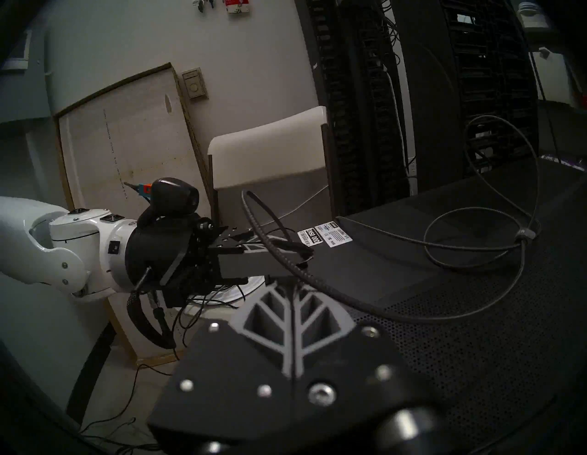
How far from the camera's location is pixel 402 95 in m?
1.02

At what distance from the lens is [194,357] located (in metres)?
0.06

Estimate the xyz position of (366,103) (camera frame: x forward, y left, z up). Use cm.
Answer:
(93.4, -33.5, 52.3)

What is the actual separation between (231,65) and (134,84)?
1.380 feet

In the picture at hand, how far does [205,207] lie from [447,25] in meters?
0.93

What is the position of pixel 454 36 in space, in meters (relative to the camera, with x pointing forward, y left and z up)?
(0.296, -0.284, 0.323)

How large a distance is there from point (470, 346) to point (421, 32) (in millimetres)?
510

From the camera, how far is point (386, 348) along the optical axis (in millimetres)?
65

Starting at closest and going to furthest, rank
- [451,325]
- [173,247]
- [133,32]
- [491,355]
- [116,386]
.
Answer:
[491,355]
[451,325]
[173,247]
[133,32]
[116,386]

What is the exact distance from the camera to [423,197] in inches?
13.25

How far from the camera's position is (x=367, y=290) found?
19.3cm

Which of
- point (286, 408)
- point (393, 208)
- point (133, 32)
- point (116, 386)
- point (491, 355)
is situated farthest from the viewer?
point (116, 386)

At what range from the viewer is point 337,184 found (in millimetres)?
705

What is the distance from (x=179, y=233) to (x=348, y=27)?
1079 mm

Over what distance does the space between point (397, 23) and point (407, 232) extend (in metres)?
0.46

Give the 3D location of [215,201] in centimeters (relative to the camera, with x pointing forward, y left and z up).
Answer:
(85.5, 29.2, 8.1)

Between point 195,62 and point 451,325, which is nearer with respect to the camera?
point 451,325

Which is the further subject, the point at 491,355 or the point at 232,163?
the point at 232,163

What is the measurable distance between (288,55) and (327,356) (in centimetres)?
118.2

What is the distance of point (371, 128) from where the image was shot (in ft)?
3.19

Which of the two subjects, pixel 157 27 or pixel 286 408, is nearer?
pixel 286 408

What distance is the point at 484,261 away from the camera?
0.594 feet

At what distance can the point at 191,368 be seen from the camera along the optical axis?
5.9 cm
